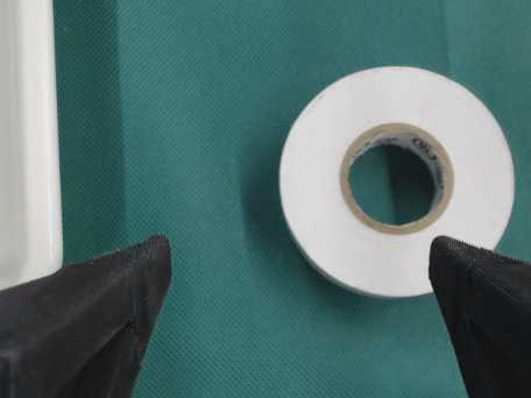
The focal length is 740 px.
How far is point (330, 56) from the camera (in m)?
0.26
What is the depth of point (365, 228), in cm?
23.5
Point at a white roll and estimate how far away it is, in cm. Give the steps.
Location: (413, 108)
Edges: (299, 245), (488, 112)
Apparent size = sqrt((488 - 299)^2 + (245 - 112)^2) = 231 px
Physical size: about 7.6 cm
Depth = focal length * physical size / apparent size = 740 * 7.6 / 231 = 24.3 cm
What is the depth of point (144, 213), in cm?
25.2
